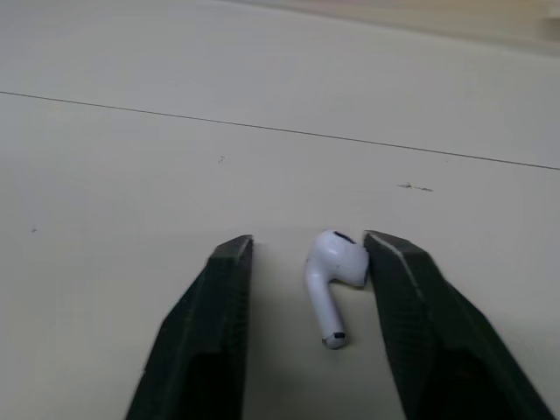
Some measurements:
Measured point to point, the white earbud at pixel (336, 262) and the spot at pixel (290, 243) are 2.0 cm apart.
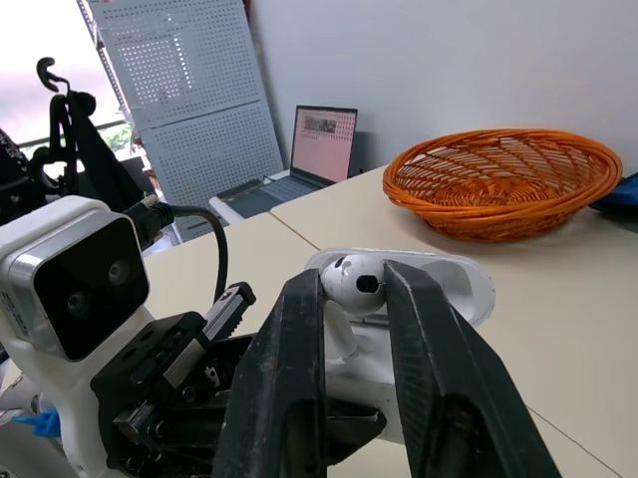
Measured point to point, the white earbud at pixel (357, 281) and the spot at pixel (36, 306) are 9.8 cm apart.
